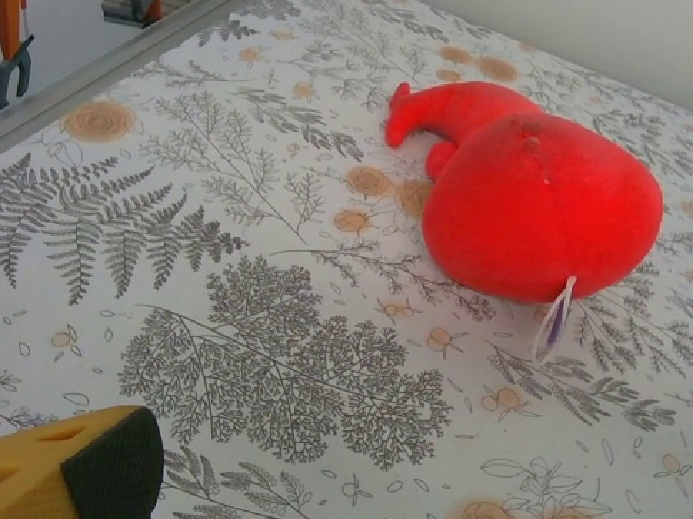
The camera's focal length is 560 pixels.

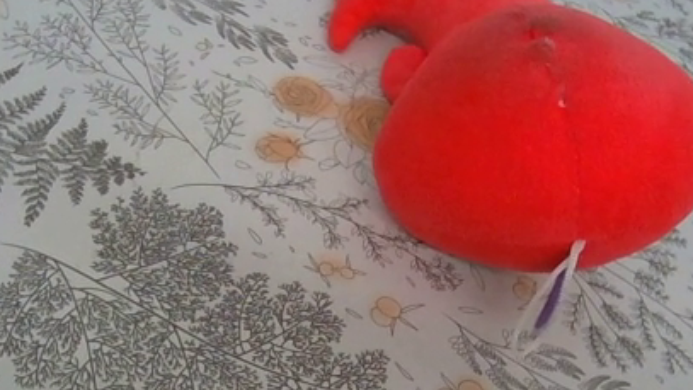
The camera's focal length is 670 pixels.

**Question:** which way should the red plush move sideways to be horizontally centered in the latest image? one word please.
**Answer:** left

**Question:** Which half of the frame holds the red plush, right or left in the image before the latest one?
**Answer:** right

